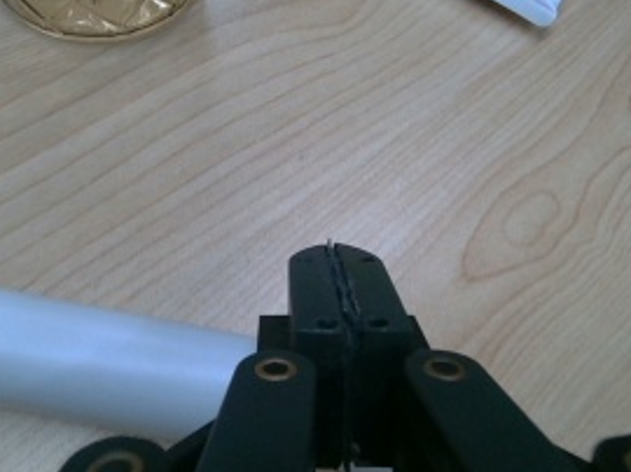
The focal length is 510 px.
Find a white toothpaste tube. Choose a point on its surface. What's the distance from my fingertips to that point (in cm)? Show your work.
Where the fingertips would meet: at (323, 268), depth ≈ 11.2 cm
White toothpaste tube: at (122, 370), depth ≈ 9.4 cm
Ahead = object depth - fingertip depth = 9.4 - 11.2 = -1.8 cm
Right of the fingertips ≈ -3.9 cm
Down from the fingertips ≈ 1.8 cm
Straight-line distance = √(ahead² + right² + down²) = √((-1.8)² + (-3.9)² + 1.8²) = 4.7 cm
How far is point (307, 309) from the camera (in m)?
0.084
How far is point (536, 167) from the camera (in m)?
0.163
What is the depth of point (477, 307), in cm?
14.0
